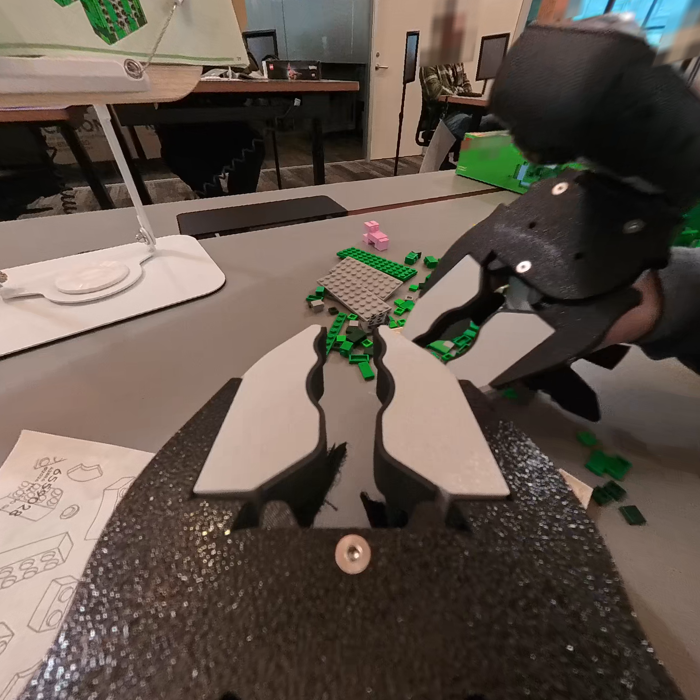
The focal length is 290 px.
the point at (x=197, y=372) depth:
22.4 cm.
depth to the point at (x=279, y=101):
137.3 cm.
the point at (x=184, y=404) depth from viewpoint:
20.2 cm.
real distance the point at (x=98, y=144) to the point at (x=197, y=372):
403.0 cm.
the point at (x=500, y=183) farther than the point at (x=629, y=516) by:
43.8 cm.
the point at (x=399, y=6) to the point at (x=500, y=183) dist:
411.4 cm.
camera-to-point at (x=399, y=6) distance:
308.2 cm.
